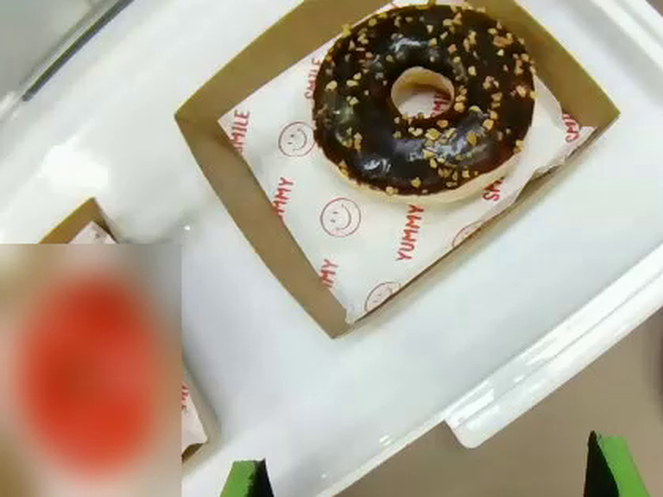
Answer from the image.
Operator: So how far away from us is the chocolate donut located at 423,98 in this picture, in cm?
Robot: Estimated at 24.0 cm.
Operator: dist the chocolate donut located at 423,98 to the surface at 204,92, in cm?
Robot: It comes to 10.0 cm.
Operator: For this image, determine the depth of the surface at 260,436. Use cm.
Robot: 24.5 cm or so.
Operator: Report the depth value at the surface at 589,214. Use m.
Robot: 0.223 m or so.
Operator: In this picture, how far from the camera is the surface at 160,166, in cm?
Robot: It's 29.2 cm away.
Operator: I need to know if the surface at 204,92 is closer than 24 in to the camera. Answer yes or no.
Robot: yes
